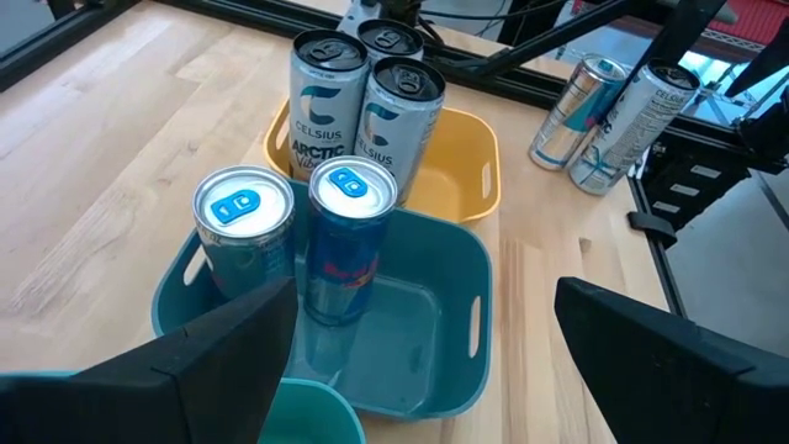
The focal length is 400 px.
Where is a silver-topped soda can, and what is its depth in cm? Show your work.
Pixel: (242, 202)
Edge pixels: (202, 242), (292, 212)
Size in the image = sqrt((292 - 202)**2 + (242 - 212)**2) = 95 px
Physical size ~ 4.9 cm
Distance from the camera = focal length * physical size / size in the image = 400 * 4.9 / 95 = 20.6 cm
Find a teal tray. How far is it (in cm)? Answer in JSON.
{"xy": [403, 361], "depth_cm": 31.6}
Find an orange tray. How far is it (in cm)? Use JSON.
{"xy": [456, 191], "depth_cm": 44.2}
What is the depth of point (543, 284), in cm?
39.6
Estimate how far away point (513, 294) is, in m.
0.381
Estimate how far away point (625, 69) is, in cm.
44.1
